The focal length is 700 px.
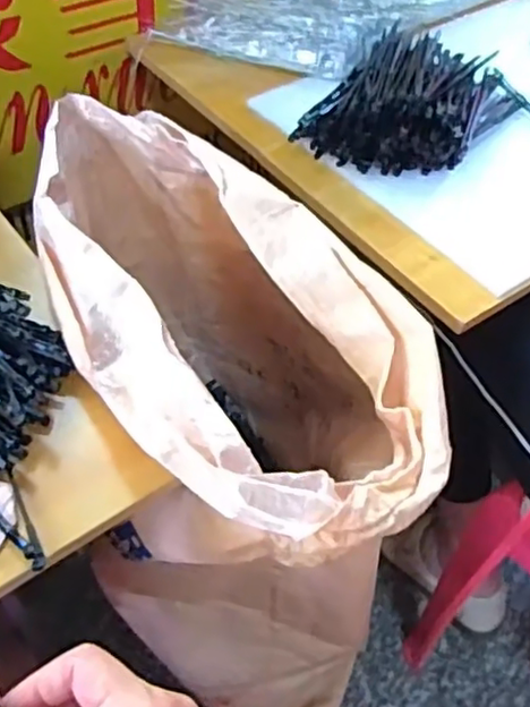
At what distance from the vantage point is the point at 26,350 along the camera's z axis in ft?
1.540

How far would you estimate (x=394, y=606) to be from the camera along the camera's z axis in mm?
928

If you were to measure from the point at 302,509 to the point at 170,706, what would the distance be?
140 millimetres

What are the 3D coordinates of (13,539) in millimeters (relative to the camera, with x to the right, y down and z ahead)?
(-145, 107, 406)

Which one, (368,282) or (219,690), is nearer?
(368,282)

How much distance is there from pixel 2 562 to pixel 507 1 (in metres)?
0.927

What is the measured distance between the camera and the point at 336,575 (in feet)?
1.923

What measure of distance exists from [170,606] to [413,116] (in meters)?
0.541

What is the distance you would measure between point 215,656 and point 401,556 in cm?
29.3

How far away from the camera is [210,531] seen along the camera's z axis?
1.515 ft

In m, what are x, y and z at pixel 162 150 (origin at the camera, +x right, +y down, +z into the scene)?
(-0.086, -0.171, 0.588)

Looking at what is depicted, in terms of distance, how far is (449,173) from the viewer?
0.716 m

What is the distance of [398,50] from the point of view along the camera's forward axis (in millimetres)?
764

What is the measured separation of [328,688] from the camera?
0.845 meters

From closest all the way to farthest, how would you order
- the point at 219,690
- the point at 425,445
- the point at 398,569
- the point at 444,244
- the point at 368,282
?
the point at 425,445 → the point at 368,282 → the point at 444,244 → the point at 219,690 → the point at 398,569

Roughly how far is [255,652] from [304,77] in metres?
0.648

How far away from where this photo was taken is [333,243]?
55.5cm

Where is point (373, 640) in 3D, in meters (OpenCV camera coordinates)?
(0.138, 0.366, 0.902)

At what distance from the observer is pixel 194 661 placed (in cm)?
76.8

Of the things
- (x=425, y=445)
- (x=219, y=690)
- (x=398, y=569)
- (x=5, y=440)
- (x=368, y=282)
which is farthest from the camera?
(x=398, y=569)

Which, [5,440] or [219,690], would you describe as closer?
[5,440]

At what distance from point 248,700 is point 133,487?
1.552 feet

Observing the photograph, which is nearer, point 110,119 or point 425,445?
point 425,445
